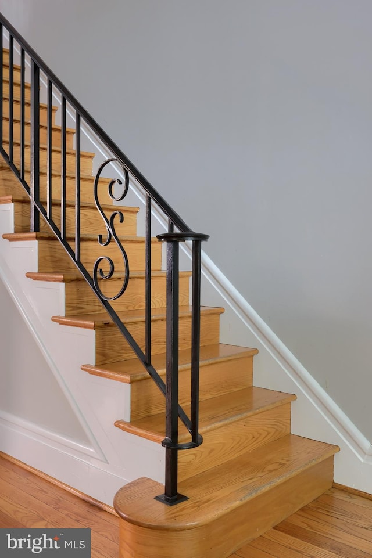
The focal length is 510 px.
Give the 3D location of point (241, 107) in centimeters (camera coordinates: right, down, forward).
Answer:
(29, -89, 263)

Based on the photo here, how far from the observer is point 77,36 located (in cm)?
365

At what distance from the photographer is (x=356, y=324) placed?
87.7 inches

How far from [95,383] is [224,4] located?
2.06 meters

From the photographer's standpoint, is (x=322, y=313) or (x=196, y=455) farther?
(x=322, y=313)

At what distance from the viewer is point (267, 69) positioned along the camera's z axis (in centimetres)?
252

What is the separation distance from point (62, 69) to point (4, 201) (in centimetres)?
184

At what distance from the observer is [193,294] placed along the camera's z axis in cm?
165

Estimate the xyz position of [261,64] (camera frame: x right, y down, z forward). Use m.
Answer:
(0.37, -1.07, 2.54)

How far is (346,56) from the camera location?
221cm

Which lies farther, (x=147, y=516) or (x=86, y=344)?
(x=86, y=344)

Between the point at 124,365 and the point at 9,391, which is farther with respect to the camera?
the point at 9,391

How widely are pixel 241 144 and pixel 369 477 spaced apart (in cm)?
167

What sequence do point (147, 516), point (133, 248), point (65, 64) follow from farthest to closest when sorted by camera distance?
point (65, 64) > point (133, 248) > point (147, 516)

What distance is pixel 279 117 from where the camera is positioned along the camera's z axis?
2.47 m

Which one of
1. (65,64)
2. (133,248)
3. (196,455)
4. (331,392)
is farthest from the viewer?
(65,64)

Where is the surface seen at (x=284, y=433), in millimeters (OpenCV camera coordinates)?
(450, 707, 2336)

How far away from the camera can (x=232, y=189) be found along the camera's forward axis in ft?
8.79

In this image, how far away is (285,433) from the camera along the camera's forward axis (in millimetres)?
2344

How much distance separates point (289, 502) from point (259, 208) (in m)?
1.36

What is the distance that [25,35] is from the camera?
4.08 meters

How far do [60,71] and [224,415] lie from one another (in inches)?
117

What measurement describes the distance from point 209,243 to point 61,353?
3.40ft
